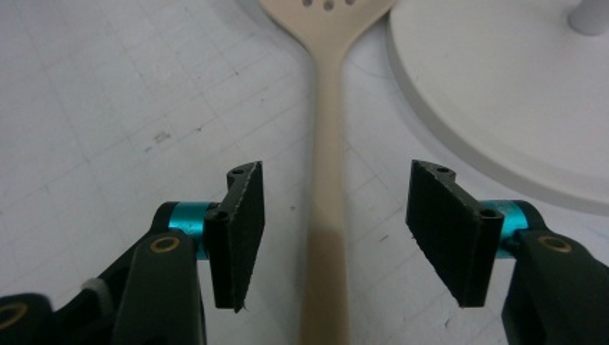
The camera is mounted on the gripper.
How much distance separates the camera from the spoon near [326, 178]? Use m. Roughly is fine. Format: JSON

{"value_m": 0.15}

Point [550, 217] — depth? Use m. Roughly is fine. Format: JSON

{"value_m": 0.14}

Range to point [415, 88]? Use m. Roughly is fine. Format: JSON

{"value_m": 0.16}

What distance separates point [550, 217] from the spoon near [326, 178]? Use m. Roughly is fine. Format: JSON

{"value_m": 0.10}

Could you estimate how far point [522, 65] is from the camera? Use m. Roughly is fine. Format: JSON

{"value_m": 0.16}

